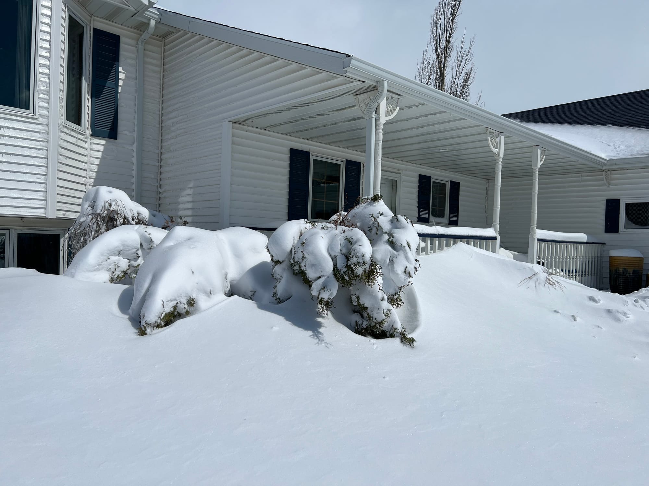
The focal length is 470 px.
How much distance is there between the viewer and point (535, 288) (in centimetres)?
714

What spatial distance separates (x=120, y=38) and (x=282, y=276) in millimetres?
6567

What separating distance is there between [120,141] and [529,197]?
10965 mm

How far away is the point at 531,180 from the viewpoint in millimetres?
13648

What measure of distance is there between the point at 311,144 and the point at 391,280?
19.5 feet

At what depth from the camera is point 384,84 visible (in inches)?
244

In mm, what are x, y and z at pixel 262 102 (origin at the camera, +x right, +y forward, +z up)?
(-963, 7285, 2184)

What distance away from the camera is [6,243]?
295 inches

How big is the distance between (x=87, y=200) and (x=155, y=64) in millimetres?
4384

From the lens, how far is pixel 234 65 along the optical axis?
786 centimetres

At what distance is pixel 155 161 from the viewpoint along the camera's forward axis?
9406 millimetres

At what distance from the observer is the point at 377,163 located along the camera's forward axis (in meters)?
6.78

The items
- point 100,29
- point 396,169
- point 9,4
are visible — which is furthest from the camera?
point 396,169

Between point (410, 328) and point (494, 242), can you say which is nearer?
point (410, 328)

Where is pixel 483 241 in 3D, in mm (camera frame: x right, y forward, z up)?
(2968, 8805, 33)

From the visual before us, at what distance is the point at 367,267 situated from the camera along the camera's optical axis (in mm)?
4316

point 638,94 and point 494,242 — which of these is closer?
point 494,242

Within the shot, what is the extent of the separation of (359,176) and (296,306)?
21.6 ft

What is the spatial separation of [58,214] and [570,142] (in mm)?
10864

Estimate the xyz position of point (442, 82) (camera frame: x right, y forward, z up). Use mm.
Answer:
(5997, 23906, 8191)

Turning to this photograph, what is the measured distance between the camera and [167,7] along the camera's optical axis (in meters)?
8.82

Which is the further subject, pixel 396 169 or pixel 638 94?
pixel 638 94

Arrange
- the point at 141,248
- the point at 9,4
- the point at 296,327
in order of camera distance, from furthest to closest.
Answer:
the point at 9,4 → the point at 141,248 → the point at 296,327
